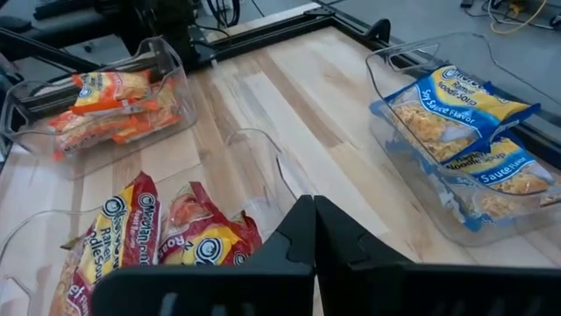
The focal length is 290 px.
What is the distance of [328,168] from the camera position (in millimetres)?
400

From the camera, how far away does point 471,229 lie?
0.28 metres

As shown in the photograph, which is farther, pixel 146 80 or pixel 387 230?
pixel 146 80

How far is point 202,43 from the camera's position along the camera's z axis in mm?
635

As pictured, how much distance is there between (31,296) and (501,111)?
1.798ft

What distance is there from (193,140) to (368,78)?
1.131 feet

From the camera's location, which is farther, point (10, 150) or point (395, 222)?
point (10, 150)

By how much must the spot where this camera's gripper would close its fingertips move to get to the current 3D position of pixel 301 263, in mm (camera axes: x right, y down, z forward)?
(-8, 3, -50)

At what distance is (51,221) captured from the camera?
0.39 meters

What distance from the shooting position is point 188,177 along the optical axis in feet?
1.38

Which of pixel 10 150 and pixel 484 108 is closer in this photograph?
pixel 484 108

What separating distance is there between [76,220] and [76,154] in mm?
150

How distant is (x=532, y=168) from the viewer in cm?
31.2

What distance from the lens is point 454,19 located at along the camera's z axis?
2705 millimetres

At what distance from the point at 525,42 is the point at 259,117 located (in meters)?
2.60

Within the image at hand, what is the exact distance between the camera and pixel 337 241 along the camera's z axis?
2.76 inches

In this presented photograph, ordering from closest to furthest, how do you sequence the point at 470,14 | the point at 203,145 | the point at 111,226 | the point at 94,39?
1. the point at 111,226
2. the point at 203,145
3. the point at 94,39
4. the point at 470,14

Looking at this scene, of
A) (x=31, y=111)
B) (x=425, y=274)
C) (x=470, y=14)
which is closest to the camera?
(x=425, y=274)

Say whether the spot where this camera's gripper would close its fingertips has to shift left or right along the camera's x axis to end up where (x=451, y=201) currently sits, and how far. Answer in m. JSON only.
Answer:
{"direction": "right", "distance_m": 0.163}

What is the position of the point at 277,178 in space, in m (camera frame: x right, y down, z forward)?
(-0.017, 0.027, 0.400)

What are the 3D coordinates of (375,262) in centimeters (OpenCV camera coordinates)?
(1.8, 2.2, 6.0)

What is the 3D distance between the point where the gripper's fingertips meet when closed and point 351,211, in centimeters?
25.1

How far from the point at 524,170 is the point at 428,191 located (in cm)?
10.2

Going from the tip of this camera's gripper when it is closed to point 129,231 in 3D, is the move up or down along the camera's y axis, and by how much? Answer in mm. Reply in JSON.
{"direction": "down", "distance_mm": 44}

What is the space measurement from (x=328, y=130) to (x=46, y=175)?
471 millimetres

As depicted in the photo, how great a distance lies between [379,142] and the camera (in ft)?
1.37

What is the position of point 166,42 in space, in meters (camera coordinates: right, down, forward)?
(-0.262, -0.249, 0.604)
